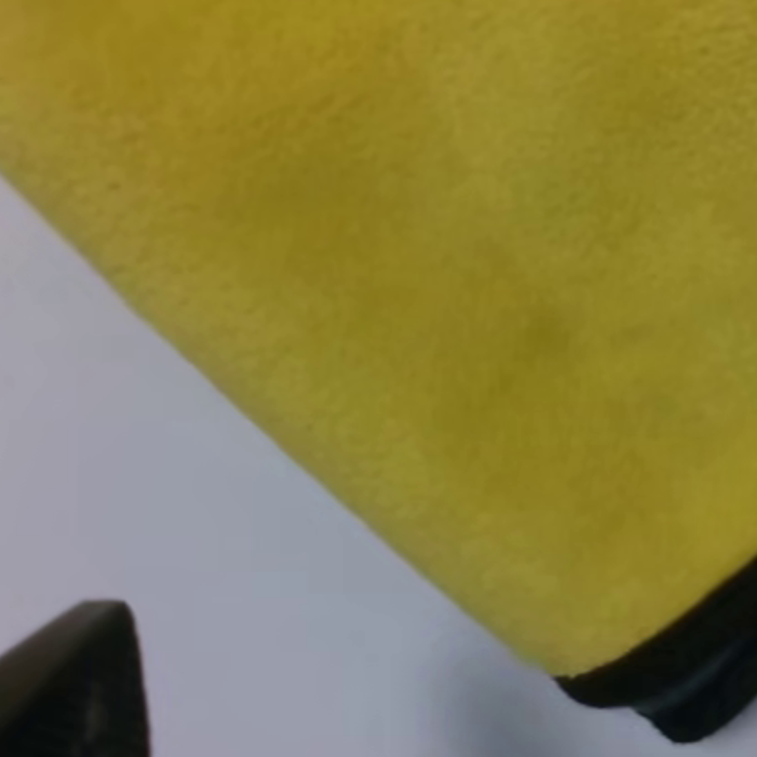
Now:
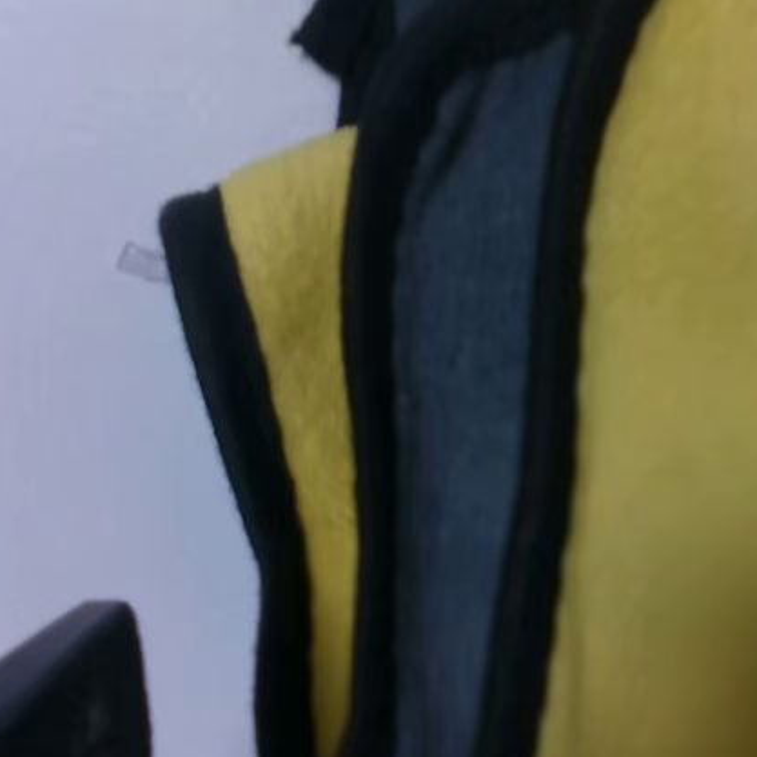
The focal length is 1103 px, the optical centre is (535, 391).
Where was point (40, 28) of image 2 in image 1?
out of view
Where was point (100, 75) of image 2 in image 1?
out of view
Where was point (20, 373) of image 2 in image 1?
out of view
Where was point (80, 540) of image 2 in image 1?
out of view
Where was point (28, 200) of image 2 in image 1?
out of view
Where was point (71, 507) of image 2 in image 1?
out of view
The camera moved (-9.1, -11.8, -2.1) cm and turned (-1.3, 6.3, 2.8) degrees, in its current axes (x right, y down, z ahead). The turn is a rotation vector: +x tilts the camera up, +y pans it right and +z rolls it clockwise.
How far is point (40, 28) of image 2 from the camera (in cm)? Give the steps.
In image 1: out of view, so can't triangulate
Depth ~ 17.1 cm
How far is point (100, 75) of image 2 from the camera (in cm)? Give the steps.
In image 1: out of view, so can't triangulate
Depth ~ 17.3 cm
